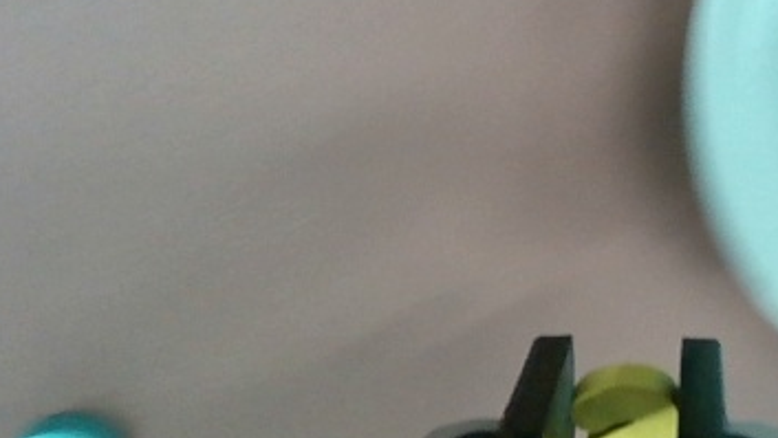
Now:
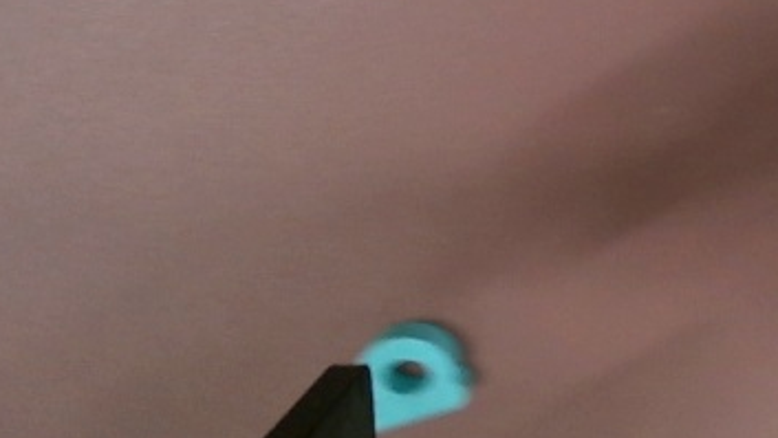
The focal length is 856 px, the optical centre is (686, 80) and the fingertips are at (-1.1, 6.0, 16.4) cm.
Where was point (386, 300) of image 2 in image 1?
[34, 393]
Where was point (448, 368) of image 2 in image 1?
out of view
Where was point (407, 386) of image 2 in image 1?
out of view
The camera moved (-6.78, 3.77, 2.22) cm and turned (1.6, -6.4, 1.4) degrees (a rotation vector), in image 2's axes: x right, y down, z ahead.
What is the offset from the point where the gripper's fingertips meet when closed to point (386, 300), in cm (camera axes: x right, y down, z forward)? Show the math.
Match in image 1: (34, 393)
Lens distortion: small
Without the rotation = (34, 393) rotated by (-1.6, 6.4, -1.4) degrees = (175, 410)
Disparity in x = 175 − 386 = -211 px
Pixels from centre = 175 − 686 = -511 px
Depth = (focal length × move right − pixels from centre × move ahead) ÷ disparity = (856 × (-6.78) − (-511) × 2.22) ÷ (-211) = (-5803.68 − (-1134.42)) ÷ (-211) = -4669.26 ÷ (-211) = 22.1 cm
Right of the camera = (x − centre x) × depth ÷ focal length = (386 − 686) × 22.1 ÷ 856 = -7.7 cm
Down from the camera = (y − centre y) × depth ÷ focal length = (300 − 80) × 22.1 ÷ 856 = 5.7 cm
Offset = (right, down, depth) − fingertips = (-7.7, 5.7, 22.1) − (-1.1, 6.0, 16.4) = (-6.6, -0.3, 5.7) cm
Between the fingers? no
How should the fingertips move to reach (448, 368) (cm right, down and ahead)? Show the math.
Match in image 1: out of view, so can't triangulate
Depth ≈ 21.3 cm
Right of the camera = (x − centre x) × depth ÷ focal length = (448 − 686) × 21.3 ÷ 856 = -5.9 cm
Down from the camera = (y − centre y) × depth ÷ focal length = (368 − 80) × 21.3 ÷ 856 = 7.2 cm
Offset = (right, down, depth) − fingertips = (-5.9, 7.2, 21.3) − (-1.1, 6.0, 16.4) = (-4.8, 1.2, 4.9) cm
Between the fingers? no
